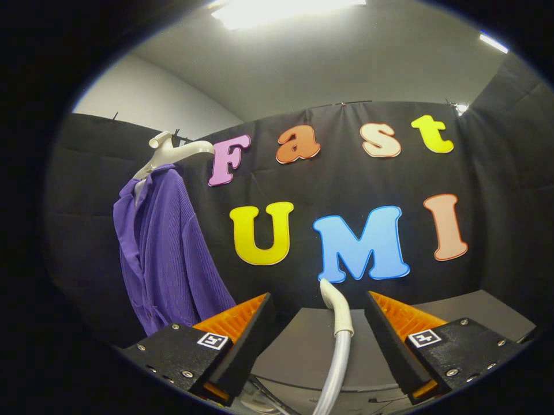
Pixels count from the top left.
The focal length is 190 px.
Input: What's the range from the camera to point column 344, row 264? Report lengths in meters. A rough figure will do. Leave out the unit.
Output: 0.64
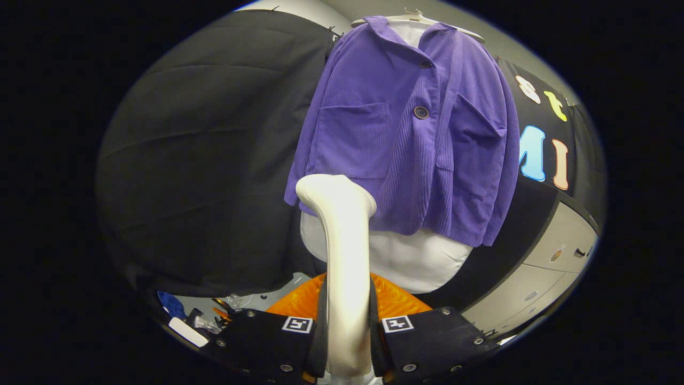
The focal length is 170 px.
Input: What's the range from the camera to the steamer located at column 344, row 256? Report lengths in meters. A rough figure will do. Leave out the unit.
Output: 0.11
